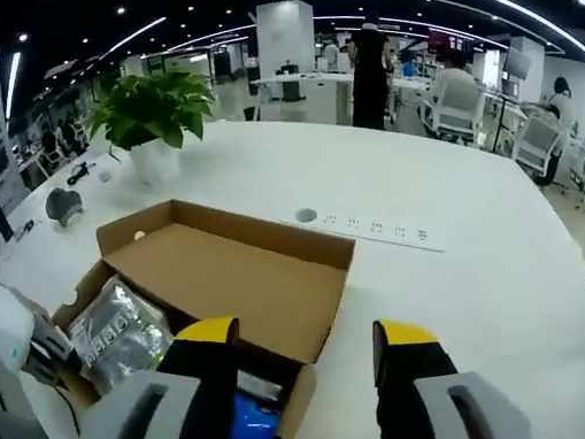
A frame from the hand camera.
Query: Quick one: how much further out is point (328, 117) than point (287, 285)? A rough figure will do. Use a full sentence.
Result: The front-to-back separation from point (287, 285) back to point (328, 117) is 2556 mm.
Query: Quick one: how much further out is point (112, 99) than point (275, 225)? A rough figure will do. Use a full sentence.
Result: The front-to-back separation from point (275, 225) back to point (112, 99) is 105 mm.
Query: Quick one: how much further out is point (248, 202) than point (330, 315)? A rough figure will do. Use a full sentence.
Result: The front-to-back separation from point (330, 315) back to point (248, 202) is 276 mm.
